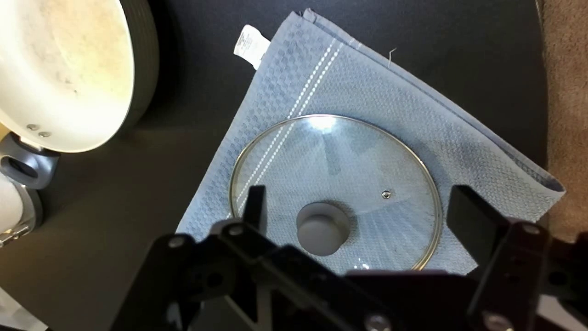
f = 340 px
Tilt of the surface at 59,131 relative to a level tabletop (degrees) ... 71
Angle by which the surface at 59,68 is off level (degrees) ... 1
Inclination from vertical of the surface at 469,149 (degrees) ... 84
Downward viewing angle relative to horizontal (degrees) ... 61
